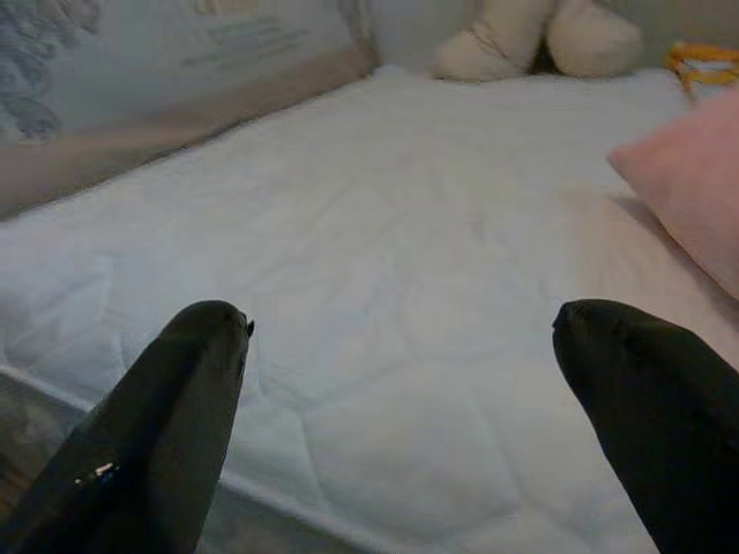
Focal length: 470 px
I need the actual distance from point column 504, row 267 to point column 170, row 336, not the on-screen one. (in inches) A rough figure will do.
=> 14in
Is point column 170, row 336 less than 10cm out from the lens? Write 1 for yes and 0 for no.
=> 1
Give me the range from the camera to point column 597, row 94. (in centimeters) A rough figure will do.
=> 88cm
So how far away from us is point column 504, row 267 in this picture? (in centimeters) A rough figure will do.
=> 40cm
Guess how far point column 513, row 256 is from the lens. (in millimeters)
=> 418mm
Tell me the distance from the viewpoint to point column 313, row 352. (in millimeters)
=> 347mm
